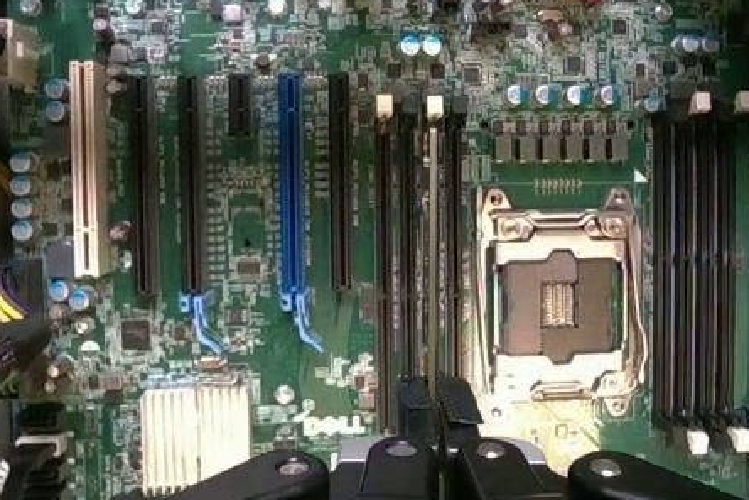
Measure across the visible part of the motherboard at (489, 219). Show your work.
Actual size ≈ 32.1 cm
Endpoints: (15, 244), (746, 206)
Apparent size = √((746 - 15)² + (244 - 206)²) = 732 px
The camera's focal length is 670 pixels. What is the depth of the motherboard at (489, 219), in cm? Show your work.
Depth = focal length × actual size / apparent size = 670 × 32.1 / 732 = 29.4 cm
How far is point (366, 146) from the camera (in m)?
0.286
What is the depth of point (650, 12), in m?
0.296
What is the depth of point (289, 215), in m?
0.275
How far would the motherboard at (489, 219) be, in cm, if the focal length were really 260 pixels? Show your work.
Depth = focal length × actual size / apparent size = 260 × 32.1 / 732 = 11.4 cm
